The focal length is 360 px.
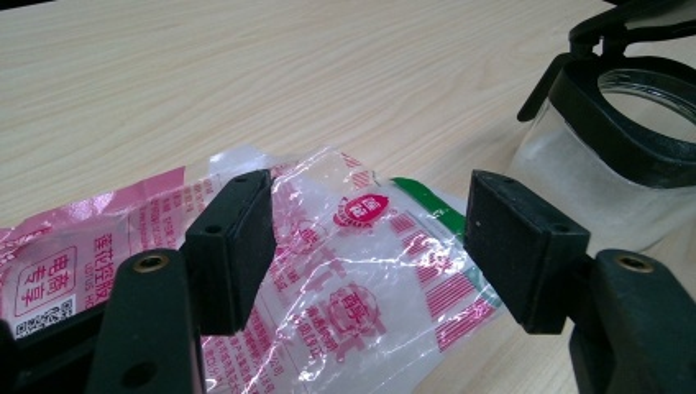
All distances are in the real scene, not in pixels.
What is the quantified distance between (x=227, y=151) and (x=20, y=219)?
0.116 meters

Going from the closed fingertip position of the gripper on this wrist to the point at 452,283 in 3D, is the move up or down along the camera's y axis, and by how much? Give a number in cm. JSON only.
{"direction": "down", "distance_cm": 3.4}

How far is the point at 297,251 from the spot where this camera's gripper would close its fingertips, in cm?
6.7

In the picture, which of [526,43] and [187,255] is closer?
[187,255]

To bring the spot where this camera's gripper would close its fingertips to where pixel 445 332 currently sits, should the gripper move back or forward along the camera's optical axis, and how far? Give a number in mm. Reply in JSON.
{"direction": "forward", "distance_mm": 25}

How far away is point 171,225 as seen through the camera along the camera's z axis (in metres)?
0.160

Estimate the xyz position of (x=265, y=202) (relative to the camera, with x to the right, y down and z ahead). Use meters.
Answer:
(-0.021, 0.001, 0.092)

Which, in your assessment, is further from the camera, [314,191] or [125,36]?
[125,36]

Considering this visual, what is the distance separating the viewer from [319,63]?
0.314 metres

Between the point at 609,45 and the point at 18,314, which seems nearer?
the point at 18,314

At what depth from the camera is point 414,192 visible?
18.5 cm

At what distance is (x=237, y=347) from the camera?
13.8 centimetres

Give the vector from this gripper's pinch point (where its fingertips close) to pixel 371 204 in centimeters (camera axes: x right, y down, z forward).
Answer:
(0.2, 0.2, 6.9)

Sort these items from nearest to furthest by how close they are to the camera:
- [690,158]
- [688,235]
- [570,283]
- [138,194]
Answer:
1. [570,283]
2. [690,158]
3. [138,194]
4. [688,235]

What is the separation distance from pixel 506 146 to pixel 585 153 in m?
0.092

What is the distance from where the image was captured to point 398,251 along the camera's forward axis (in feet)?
0.523

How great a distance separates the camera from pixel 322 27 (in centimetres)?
35.8

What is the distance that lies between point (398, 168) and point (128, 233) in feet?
0.516

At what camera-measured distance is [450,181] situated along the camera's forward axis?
0.232 meters

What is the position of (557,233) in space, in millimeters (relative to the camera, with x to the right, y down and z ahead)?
(37, 6, 62)

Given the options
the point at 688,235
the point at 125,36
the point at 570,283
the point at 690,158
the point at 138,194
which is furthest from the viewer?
the point at 125,36

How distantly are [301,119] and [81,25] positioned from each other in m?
0.249

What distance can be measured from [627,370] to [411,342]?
94 millimetres

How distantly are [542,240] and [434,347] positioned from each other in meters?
0.086

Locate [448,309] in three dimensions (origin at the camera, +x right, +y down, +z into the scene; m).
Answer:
(0.040, 0.045, 0.141)

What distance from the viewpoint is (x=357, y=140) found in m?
0.252

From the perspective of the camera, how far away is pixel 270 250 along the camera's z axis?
0.322 feet
